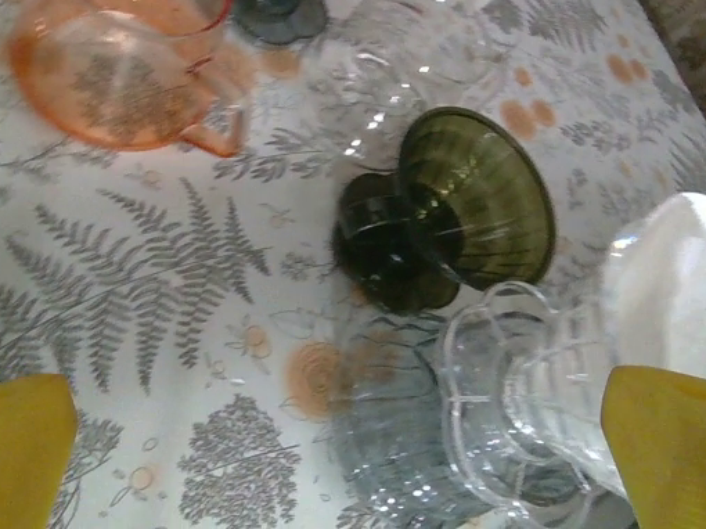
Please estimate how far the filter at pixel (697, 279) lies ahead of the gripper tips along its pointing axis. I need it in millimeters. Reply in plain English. Approximately 52 mm.
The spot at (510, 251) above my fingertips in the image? Yes.
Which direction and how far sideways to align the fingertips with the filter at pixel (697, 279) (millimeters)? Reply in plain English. 98 mm to the right, roughly.
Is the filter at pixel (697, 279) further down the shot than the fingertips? No.
